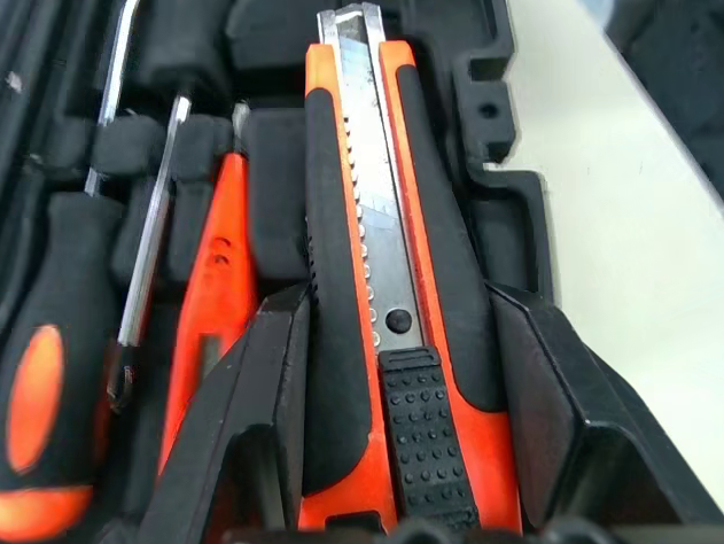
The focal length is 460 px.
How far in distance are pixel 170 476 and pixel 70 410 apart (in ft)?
0.186

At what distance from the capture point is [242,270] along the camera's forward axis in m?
0.107

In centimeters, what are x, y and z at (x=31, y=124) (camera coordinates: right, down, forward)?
(-9.6, -4.3, 12.9)

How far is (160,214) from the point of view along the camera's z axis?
0.393 ft

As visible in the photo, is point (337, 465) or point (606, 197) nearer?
point (337, 465)

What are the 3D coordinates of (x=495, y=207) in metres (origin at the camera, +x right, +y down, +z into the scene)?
(0.031, -0.015, 0.104)

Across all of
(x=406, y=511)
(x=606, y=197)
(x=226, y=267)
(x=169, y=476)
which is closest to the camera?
(x=169, y=476)

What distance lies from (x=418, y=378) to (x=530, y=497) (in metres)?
0.029

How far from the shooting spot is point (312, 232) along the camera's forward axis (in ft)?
0.351

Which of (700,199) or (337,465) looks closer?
(337,465)

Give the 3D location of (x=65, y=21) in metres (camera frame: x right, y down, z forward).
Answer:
(-0.098, -0.083, 0.148)

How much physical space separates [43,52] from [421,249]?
0.133m

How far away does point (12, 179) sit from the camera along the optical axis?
0.121 metres

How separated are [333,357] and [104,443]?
5.9cm

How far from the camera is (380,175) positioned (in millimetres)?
120

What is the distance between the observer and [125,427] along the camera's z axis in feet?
0.342

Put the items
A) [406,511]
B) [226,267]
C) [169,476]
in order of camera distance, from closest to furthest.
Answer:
[169,476], [406,511], [226,267]

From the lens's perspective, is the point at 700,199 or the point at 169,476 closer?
the point at 169,476

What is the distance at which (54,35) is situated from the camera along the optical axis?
5.62 inches

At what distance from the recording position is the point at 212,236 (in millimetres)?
110

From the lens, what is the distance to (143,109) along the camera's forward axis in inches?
5.62

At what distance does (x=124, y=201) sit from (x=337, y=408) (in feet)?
0.284

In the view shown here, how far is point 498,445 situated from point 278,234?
0.066m
